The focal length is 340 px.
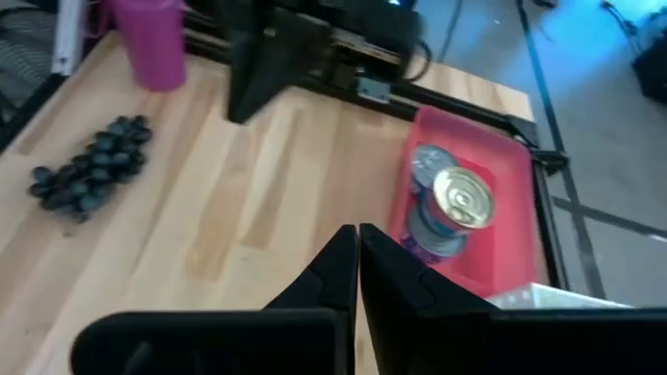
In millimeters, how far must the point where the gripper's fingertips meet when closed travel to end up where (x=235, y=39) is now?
174

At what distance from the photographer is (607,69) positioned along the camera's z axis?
109.72 inches

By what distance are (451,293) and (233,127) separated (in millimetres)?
460

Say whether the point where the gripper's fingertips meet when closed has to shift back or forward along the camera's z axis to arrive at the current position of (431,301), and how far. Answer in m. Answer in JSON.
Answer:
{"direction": "back", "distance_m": 0.048}

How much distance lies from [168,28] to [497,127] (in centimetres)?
55.7

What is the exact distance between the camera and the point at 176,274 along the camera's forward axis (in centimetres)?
36.7

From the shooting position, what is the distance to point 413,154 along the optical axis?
0.461 meters

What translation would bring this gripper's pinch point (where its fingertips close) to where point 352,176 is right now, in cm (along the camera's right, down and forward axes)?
(2.0, -3.0, 38.5)

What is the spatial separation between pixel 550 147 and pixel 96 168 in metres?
2.335

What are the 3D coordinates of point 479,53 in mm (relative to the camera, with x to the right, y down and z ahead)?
(1060, -935, 2408)

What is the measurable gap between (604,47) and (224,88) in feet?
12.283

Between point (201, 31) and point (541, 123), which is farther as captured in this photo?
point (541, 123)

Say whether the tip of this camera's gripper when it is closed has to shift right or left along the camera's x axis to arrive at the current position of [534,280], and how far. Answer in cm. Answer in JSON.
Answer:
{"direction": "right", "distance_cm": 23.7}

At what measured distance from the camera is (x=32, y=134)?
1.310 feet

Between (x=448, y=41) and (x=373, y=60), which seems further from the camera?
(x=448, y=41)

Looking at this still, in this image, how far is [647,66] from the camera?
2.764m

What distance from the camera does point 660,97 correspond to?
8.832ft

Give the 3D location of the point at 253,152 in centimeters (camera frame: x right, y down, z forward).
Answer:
(-10.8, -4.4, 47.0)

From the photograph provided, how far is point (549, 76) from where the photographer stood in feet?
8.177

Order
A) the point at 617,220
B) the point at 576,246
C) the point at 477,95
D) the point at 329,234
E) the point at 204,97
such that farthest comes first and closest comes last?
the point at 617,220
the point at 576,246
the point at 477,95
the point at 204,97
the point at 329,234

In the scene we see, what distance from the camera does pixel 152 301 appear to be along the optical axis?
0.348 meters

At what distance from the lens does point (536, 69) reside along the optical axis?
249.8 centimetres

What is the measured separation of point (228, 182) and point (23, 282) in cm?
22.3

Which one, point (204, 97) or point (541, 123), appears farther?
point (541, 123)

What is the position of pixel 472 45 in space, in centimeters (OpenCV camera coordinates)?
(102.2, -100.8, 244.2)

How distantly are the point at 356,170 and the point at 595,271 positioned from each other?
176.2 centimetres

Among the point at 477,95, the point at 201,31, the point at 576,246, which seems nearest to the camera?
the point at 201,31
